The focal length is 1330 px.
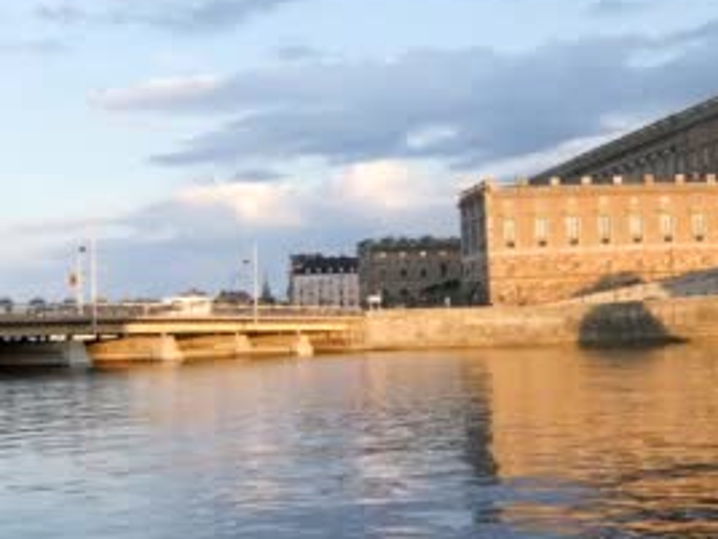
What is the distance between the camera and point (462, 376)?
71.7 m

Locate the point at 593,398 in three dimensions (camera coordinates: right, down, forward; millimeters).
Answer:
(8946, 4931, 51099)

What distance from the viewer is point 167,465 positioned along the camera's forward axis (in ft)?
102

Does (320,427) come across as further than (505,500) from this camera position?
Yes

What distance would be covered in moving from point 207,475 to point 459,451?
6919mm

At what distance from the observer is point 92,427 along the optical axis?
43.0m

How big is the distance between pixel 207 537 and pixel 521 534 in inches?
190

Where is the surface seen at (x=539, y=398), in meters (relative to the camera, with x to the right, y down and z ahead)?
(6.99, 5.00, 51.70)

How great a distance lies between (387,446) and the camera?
3403 cm

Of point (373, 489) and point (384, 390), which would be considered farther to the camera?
point (384, 390)

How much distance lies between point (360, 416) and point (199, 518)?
2235 cm

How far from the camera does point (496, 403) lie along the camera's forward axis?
162 ft

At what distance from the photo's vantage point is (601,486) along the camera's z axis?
25.1 metres

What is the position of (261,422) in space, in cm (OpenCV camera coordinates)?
(-322, 503, 4345)

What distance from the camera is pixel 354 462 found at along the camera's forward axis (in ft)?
99.9

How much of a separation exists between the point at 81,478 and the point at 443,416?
17320 millimetres

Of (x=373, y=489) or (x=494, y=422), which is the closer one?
(x=373, y=489)

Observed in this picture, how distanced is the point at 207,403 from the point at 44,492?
27.3 m

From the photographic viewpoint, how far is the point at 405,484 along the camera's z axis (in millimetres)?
26396

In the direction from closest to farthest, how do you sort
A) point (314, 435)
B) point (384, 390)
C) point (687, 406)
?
1. point (314, 435)
2. point (687, 406)
3. point (384, 390)

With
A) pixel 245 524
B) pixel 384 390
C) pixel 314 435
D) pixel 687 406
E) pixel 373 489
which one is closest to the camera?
pixel 245 524

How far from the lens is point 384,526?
21088 millimetres

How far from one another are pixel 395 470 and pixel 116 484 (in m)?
5.97
